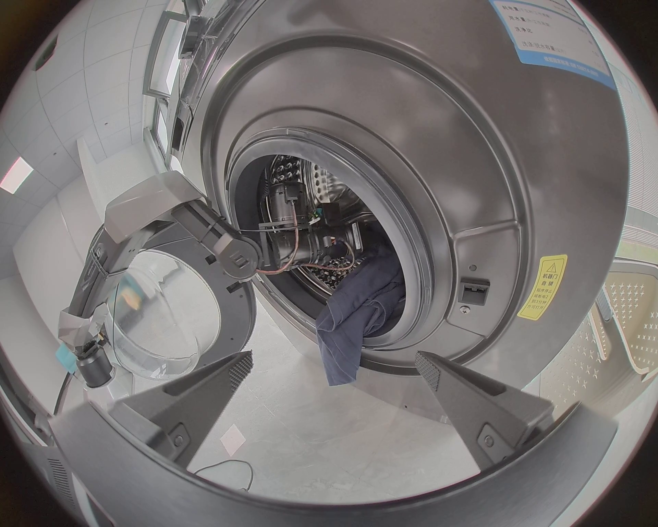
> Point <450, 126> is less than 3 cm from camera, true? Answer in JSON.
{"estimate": false}
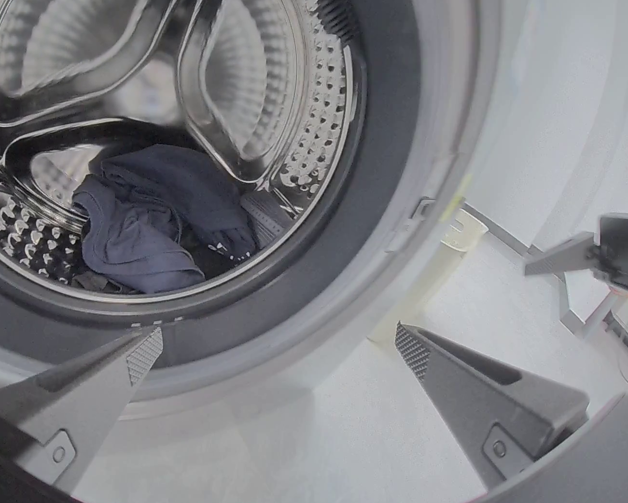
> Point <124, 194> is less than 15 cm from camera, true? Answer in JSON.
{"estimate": false}
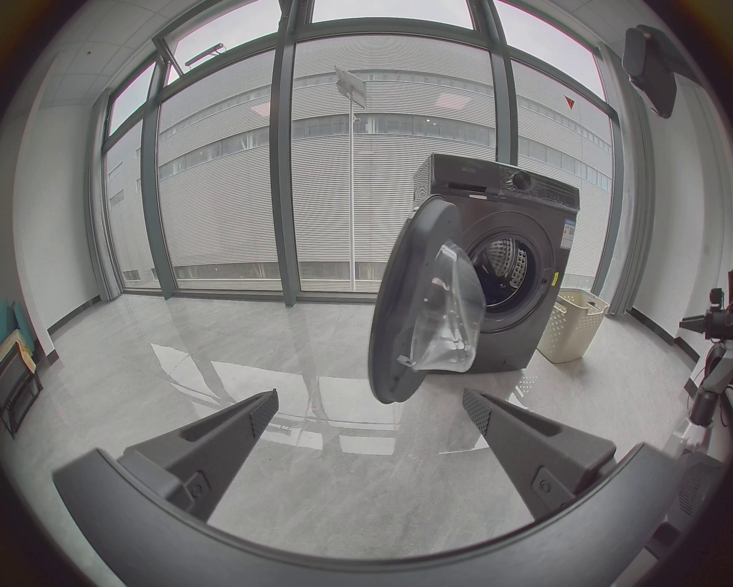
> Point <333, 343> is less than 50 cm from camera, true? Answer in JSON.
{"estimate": false}
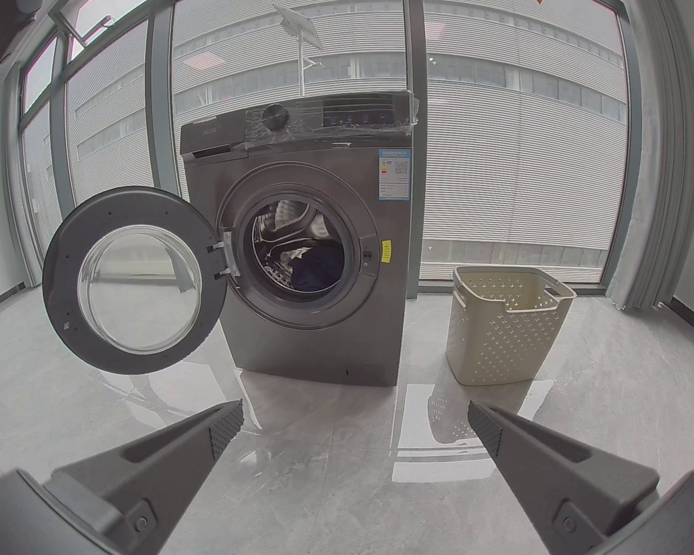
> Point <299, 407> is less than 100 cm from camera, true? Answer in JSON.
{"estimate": true}
